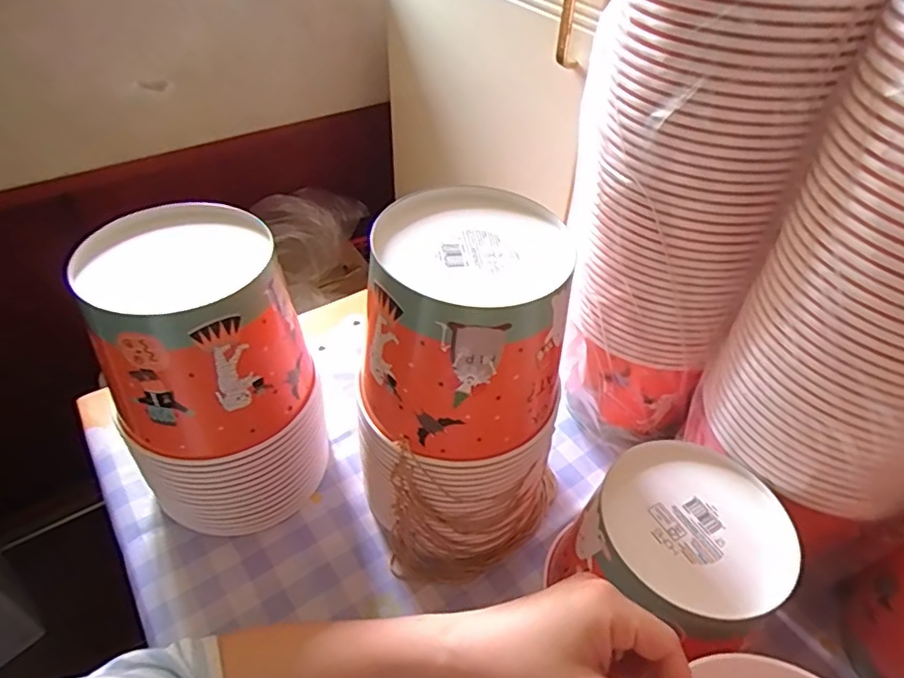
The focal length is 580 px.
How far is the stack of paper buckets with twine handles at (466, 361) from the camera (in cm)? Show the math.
Endpoints: (477, 185), (449, 582)
Actual size ≈ 31.1 cm
Size in the image = √((477 − 449)² + (582 − 185)²) = 398 px
Distance = focal length × actual size ÷ size in the image = 580 × 31.1 ÷ 398 = 45.3 cm
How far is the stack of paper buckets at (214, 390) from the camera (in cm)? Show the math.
Endpoints: (149, 207), (256, 533)
Actual size ≈ 27.4 cm
Size in the image = √((256 − 149)² + (533 − 207)²) = 343 px
Distance = focal length × actual size ÷ size in the image = 580 × 27.4 ÷ 343 = 46.3 cm
